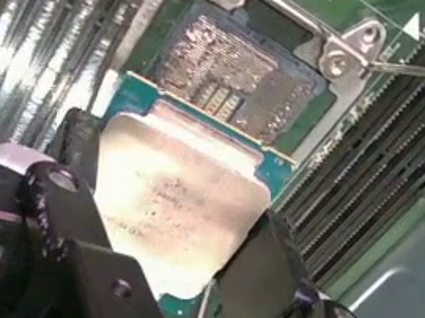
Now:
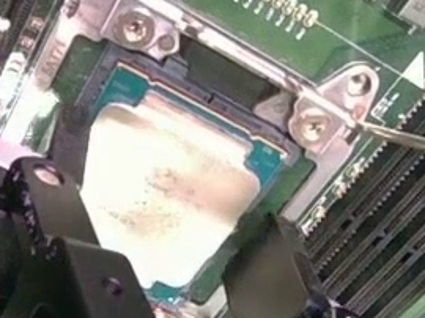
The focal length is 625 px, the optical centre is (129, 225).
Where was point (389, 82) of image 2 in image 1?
[393, 34]
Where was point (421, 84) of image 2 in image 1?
[416, 36]
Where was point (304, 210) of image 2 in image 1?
[326, 133]
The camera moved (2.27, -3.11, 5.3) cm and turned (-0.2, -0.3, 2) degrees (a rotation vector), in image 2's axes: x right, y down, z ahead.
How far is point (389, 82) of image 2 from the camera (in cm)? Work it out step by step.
In image 1: (393, 34)
Lens distortion: small
Corrected for the turn = (393, 34) rotated by (0.2, 0.3, -2) degrees = (390, 22)
Shift in y = 22 - 82 = -60 px
Pixels from centre = 22 - 225 = -203 px
Depth = (focal length * move down - pixels from centre * move ahead) / shift = (625 * (-3.11) - (-203) * 5.3) / (-60) = (-1943.75 - (-1075.9)) / (-60) = -867.85 / (-60) = 14.5 cm
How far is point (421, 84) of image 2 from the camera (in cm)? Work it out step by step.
In image 1: (416, 36)
Lens distortion: small
Corrected for the turn = (416, 36) rotated by (0.2, 0.3, -2) degrees = (413, 23)
Shift in y = 23 - 84 = -61 px
Pixels from centre = 23 - 225 = -202 px
Depth = (focal length * move down - pixels from centre * move ahead) / shift = (625 * (-3.11) - (-202) * 5.3) / (-61) = (-1943.75 - (-1070.6)) / (-61) = -873.15 / (-61) = 14.3 cm
